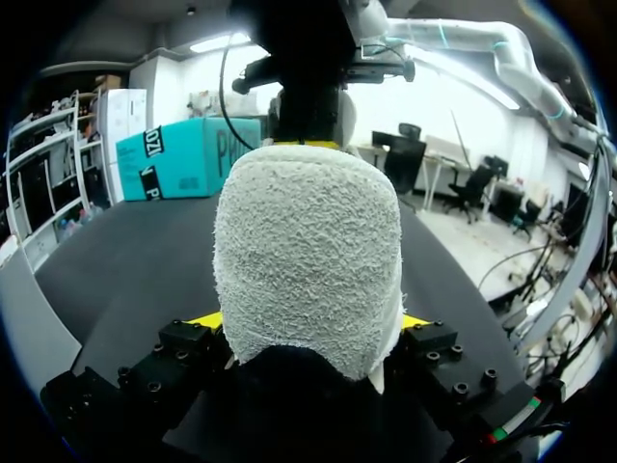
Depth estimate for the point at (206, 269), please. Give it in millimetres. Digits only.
177

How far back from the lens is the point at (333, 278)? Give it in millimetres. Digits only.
60

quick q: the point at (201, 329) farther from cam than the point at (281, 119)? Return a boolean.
False

